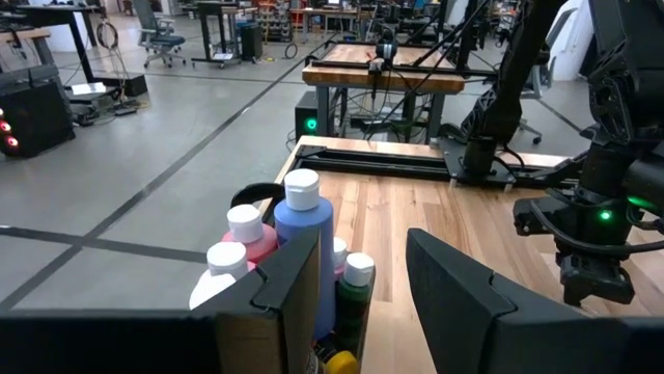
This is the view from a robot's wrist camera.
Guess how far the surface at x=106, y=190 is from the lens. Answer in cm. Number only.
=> 227.1
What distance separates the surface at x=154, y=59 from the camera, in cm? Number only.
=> 564.6
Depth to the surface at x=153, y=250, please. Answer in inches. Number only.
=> 69.3
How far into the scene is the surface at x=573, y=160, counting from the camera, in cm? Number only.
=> 65.1
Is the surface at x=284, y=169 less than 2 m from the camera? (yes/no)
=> yes
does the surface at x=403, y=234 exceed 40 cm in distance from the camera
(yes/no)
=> yes
